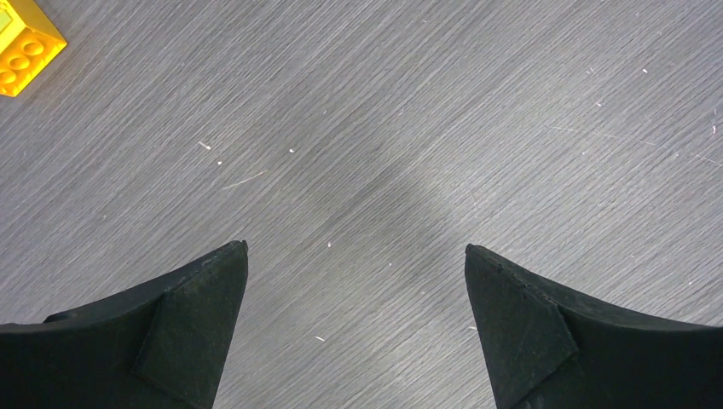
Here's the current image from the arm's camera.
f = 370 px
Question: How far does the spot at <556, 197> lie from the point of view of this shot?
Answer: roughly 24.5 cm

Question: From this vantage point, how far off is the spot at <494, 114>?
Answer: roughly 24.7 cm

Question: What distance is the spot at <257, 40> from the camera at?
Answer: roughly 26.5 cm

